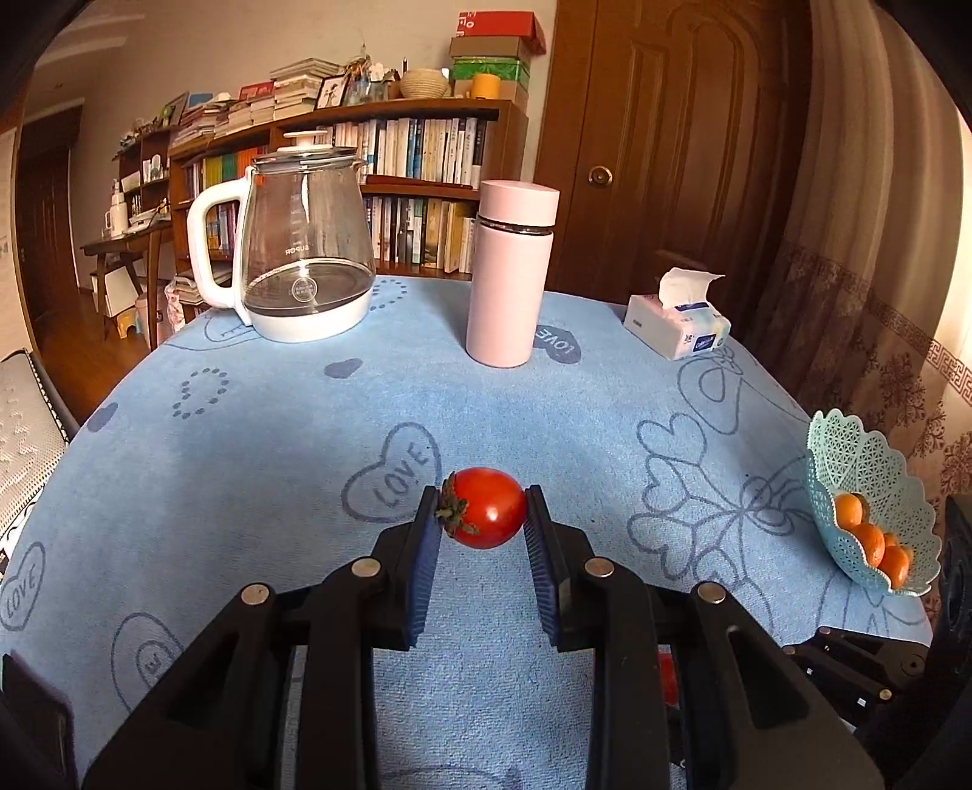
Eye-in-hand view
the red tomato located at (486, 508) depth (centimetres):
10.6
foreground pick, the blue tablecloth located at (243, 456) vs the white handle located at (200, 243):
blue tablecloth
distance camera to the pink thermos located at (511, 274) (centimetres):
28.7
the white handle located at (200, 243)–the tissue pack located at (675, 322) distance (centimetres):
51.0
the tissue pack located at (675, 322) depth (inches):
14.9
